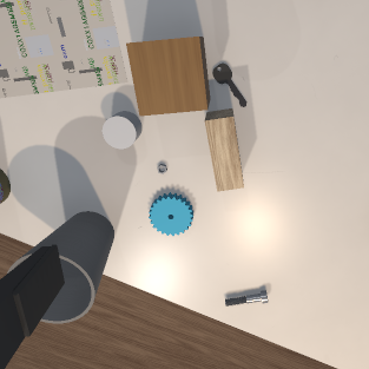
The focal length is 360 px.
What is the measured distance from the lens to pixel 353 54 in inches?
13.28

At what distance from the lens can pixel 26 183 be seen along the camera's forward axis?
0.432 meters

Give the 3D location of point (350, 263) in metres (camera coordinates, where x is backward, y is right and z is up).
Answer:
(-0.427, 0.211, -0.100)

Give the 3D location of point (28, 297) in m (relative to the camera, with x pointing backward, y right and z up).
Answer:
(-0.089, -0.035, -0.026)

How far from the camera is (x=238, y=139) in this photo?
0.384 meters

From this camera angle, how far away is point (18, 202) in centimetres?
44.3

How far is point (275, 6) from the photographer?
0.331m

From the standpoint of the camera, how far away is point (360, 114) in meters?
0.358

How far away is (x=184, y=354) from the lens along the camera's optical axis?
1.487 metres

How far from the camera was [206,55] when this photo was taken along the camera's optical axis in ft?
1.168

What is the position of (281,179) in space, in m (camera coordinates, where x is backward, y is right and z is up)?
(-0.396, 0.112, 0.006)

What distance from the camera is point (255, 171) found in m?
0.396
